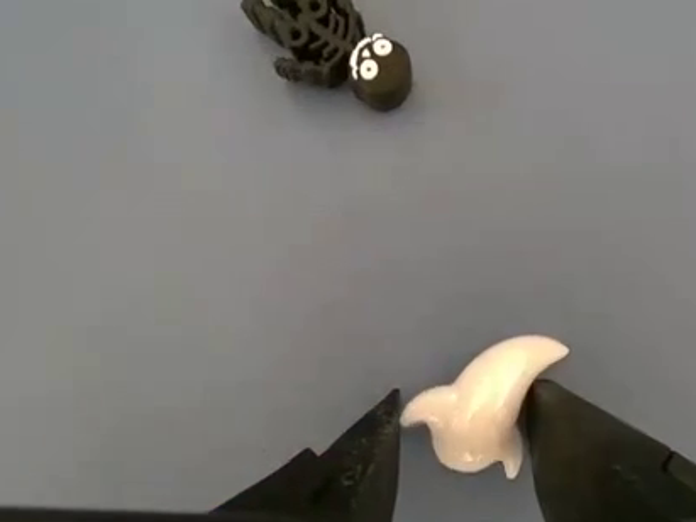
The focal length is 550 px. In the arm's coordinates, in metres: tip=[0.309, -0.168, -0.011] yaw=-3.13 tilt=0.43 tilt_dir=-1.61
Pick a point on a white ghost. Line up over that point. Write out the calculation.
White ghost: pixel (468, 409)
Going straight down, the gripper lands at: (453, 406)
Gap right in the picture ≈ 0.001 m
Gap up in the picture ≈ 0.000 m
Picture right, in the arm's axes = (cos(yaw), sin(yaw)) = (cos(-3.13), sin(-3.13)) = (-1.000, -0.012)
Picture up, in the arm's axes = (-sin(yaw), cos(yaw)) = (0.012, -1.000)
Move = gap right × picture right + gap up × picture up = 0.001 × (-1.000, -0.012) + 0.000 × (0.012, -1.000) = (-0.001, 0.000) m
New position = tip + move = (0.309, -0.168) + (-0.001, 0.000) = (0.308, -0.168) m
Length of the move = √((-0.001)² + 0.000²) = 0.001 m
Lined up already (within 0.02 m)? 0.001 < 0.02, so yes
